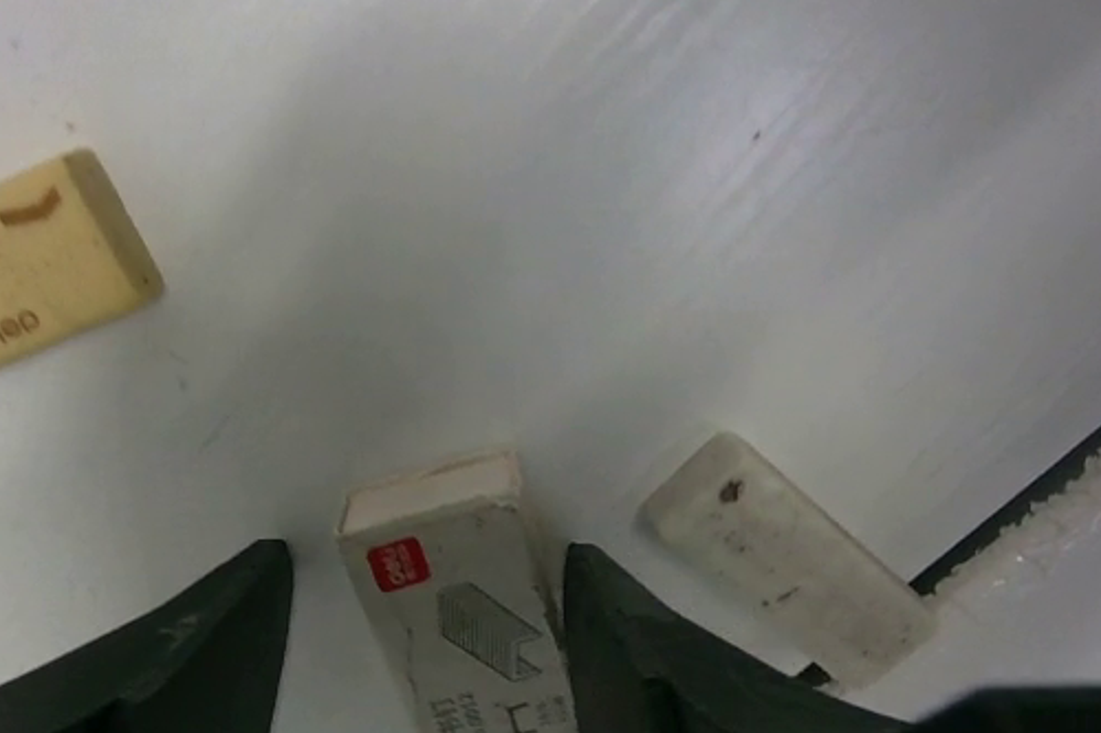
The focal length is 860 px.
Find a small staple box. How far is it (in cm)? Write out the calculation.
Position in the image: (456, 632)
Endpoints: (379, 637), (548, 588)
Size in pixels = sqrt((548 - 379)^2 + (637 - 588)^2) = 176 px
Real size ≈ 2.7 cm
Distance from the camera = focal length * real size / size in pixels = 860 * 2.7 / 176 = 13.2 cm
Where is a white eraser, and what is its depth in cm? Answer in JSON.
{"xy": [782, 558], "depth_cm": 14.3}
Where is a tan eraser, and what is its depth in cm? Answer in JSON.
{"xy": [12, 265], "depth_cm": 11.4}
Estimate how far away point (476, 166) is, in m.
0.121
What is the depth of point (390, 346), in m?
0.132
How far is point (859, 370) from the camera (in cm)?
13.7
